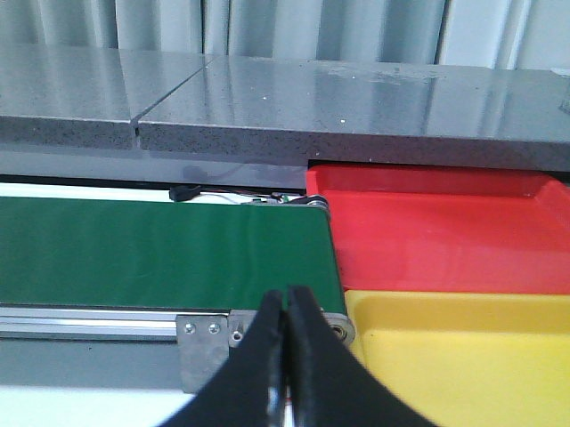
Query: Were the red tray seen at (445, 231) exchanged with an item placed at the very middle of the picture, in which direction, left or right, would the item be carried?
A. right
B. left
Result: A.
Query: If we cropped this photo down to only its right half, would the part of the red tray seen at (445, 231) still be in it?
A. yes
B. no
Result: A.
